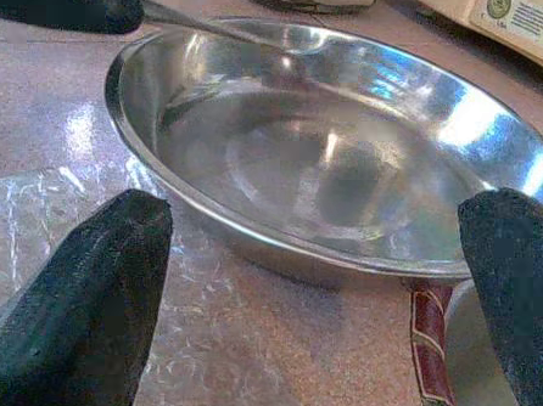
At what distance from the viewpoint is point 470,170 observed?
8.59 inches

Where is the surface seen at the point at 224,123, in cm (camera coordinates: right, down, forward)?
(-2.1, -3.7, 22.5)

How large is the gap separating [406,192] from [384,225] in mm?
27

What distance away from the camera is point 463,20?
0.373 metres

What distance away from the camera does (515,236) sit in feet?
0.265

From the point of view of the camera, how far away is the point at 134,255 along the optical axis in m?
0.078

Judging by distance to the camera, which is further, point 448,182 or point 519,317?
point 448,182

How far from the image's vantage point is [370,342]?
0.500 feet

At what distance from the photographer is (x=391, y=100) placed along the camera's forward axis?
9.75 inches

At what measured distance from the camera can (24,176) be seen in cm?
17.8

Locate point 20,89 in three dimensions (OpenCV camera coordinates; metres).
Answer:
(-0.116, -0.053, 0.224)

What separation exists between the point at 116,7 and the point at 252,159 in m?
0.082

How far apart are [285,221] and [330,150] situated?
59 millimetres

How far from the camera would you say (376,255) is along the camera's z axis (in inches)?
7.12

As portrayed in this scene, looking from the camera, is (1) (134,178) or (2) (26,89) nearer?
(1) (134,178)

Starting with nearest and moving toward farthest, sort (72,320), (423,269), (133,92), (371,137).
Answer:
(72,320)
(423,269)
(133,92)
(371,137)

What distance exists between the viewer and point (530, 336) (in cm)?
7.6

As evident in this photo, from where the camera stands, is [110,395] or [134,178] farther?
[134,178]

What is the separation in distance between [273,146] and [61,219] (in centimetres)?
9.7

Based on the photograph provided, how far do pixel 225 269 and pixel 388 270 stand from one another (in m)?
0.056

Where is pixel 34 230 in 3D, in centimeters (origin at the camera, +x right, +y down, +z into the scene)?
(-7.6, 0.9, 15.9)

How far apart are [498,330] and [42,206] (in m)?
0.146

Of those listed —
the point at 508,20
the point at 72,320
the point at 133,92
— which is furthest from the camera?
the point at 508,20
